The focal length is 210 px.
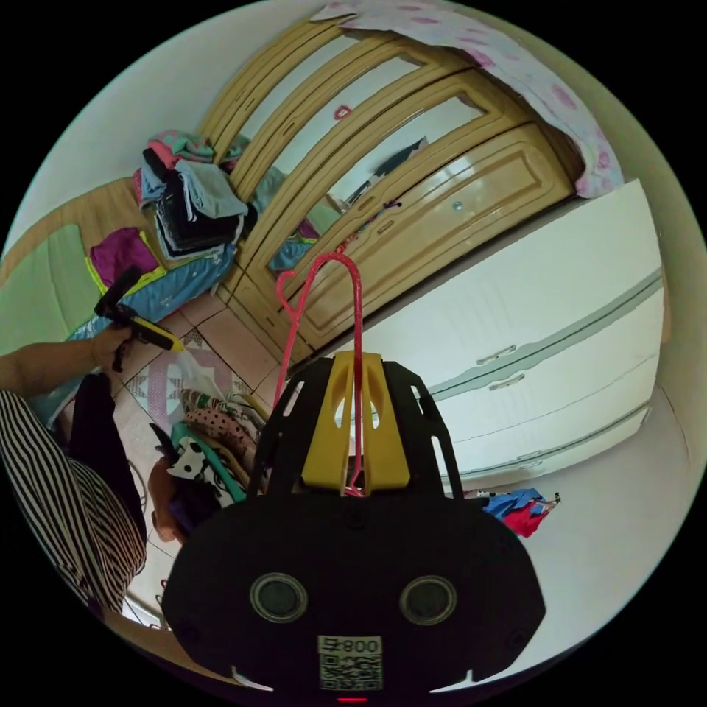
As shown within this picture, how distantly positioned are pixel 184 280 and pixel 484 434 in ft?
8.820

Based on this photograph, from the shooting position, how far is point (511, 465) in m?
1.799

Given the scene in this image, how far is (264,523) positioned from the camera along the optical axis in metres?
0.042

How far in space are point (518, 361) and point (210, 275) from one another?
2248mm

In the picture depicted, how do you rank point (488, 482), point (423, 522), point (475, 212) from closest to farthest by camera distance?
1. point (423, 522)
2. point (475, 212)
3. point (488, 482)

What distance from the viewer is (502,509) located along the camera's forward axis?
5.437ft

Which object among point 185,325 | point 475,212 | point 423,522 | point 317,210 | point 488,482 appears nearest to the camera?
point 423,522

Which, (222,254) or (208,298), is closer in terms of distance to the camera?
(222,254)

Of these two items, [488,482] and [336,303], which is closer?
[336,303]

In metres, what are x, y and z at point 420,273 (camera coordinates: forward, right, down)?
(1.170, 0.390, -0.530)

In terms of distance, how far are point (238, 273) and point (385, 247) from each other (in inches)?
50.42

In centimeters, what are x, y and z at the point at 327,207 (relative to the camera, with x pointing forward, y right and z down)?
(111.7, -18.7, -98.4)

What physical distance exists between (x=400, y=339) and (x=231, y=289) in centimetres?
160.6

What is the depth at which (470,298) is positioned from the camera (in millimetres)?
1029

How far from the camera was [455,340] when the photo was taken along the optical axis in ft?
3.994

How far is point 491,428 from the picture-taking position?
61.73 inches

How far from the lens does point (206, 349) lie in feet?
5.098

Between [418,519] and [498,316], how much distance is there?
4.277 feet

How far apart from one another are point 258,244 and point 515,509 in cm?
370.6

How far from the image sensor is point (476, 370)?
1292 mm

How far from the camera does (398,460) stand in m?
0.065

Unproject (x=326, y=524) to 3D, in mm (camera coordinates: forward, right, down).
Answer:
(43, -8, 42)

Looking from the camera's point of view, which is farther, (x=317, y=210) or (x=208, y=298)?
(x=208, y=298)
